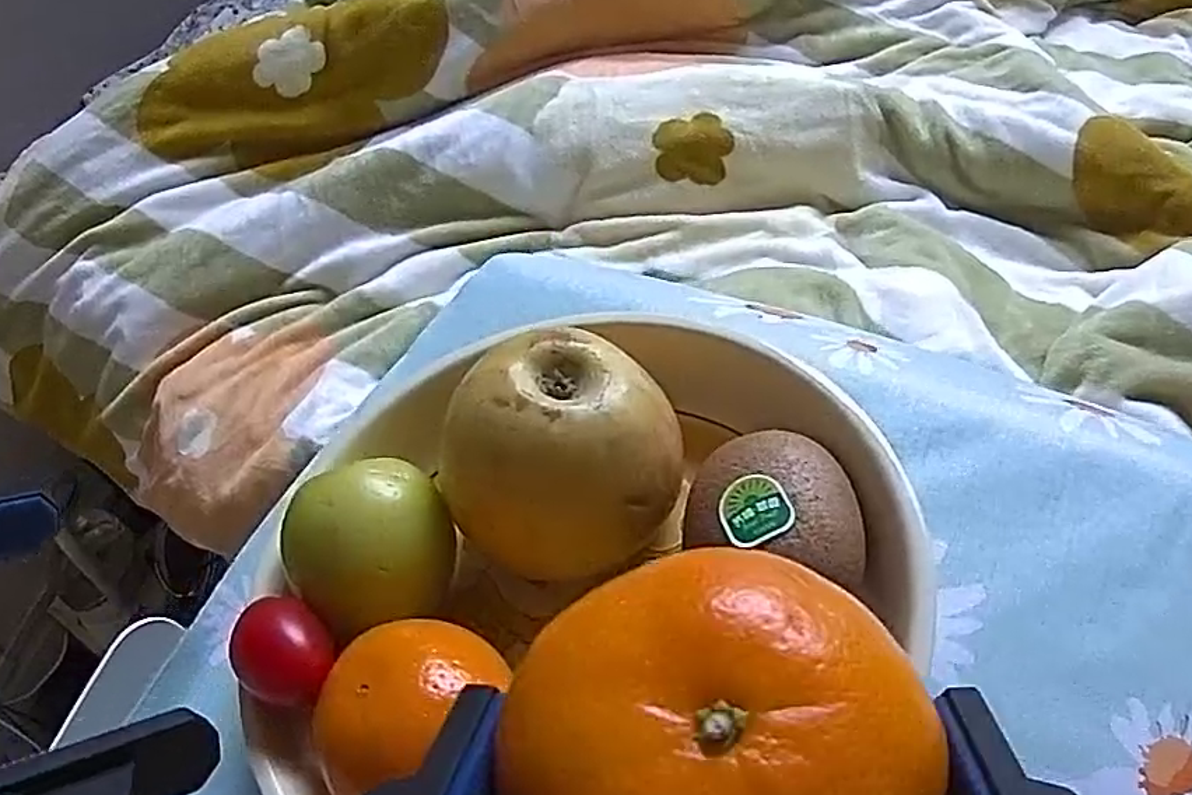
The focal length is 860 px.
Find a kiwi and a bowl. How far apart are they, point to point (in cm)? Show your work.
Kiwi: at (770, 490), depth ≈ 22.4 cm
Bowl: at (724, 384), depth ≈ 26.9 cm
Difference in the image plane ≈ 3.5 cm
Depth difference = 26.9 − 22.4 = 4.5 cm
Total distance = √(difference in the image plane² + depth difference²) = √(3.5² + 4.5²) = 5.7 cm
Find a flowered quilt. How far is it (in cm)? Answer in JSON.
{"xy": [1003, 130], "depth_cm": 59.3}
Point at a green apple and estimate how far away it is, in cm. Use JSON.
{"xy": [365, 540], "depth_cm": 22.2}
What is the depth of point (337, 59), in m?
0.702
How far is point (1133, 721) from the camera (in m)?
0.217
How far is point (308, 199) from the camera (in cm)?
67.3
